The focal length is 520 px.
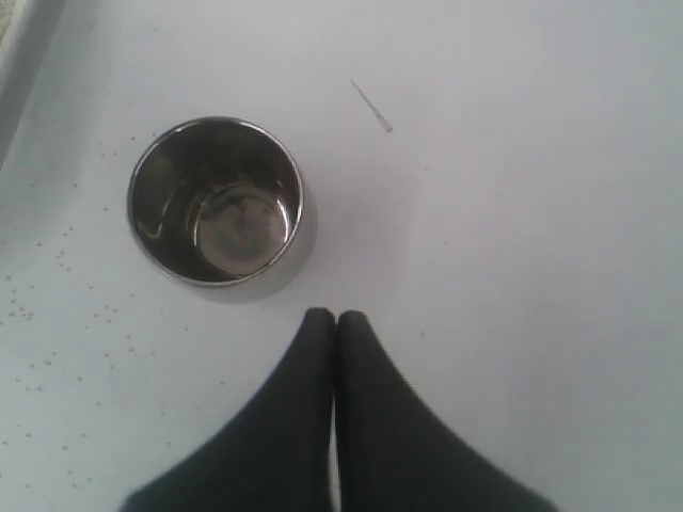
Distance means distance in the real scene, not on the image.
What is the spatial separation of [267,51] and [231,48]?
0.071ft

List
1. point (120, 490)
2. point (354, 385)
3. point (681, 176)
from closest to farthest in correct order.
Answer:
point (354, 385)
point (120, 490)
point (681, 176)

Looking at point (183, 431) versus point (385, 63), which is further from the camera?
point (385, 63)

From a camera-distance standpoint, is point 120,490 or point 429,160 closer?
point 120,490

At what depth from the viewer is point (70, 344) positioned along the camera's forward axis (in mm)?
274

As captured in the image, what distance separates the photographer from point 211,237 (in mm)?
280

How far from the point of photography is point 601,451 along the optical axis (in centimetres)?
26.5

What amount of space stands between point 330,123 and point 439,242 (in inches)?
3.67

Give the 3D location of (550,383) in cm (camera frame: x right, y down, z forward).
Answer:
(10.8, 7.7, 27.2)

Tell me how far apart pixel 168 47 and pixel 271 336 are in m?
0.182

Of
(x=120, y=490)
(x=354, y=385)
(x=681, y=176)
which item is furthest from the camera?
(x=681, y=176)

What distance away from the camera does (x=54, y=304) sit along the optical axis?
27.9cm

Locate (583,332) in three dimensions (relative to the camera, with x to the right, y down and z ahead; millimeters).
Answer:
(128, 52, 278)

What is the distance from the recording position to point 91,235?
28.8 cm

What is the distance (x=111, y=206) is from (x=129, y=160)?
28 millimetres

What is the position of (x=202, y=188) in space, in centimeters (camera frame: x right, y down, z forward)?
(-6.9, -2.3, 26.5)

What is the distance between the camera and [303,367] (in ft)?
0.304

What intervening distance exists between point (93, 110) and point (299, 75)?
0.120 m

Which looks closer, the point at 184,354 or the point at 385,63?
the point at 184,354

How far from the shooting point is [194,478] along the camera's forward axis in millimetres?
63

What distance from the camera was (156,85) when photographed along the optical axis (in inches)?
12.20

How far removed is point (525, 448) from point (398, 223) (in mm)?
131

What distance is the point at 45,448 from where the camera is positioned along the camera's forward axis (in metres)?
0.262
